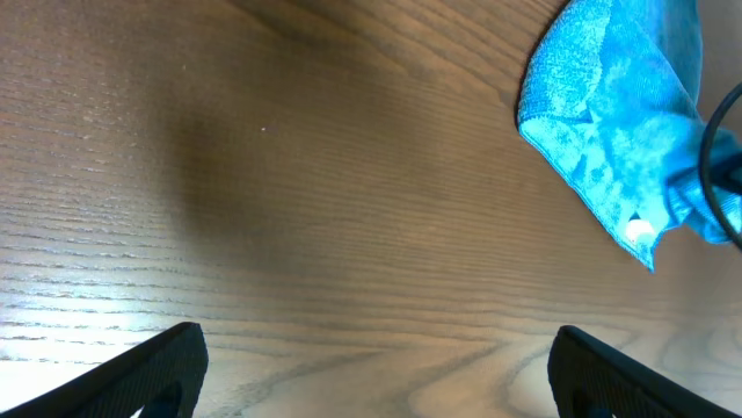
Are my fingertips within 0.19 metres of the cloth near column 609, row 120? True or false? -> false
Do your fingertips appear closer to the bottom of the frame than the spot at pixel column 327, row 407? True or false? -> false
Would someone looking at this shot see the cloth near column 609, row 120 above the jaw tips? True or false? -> true
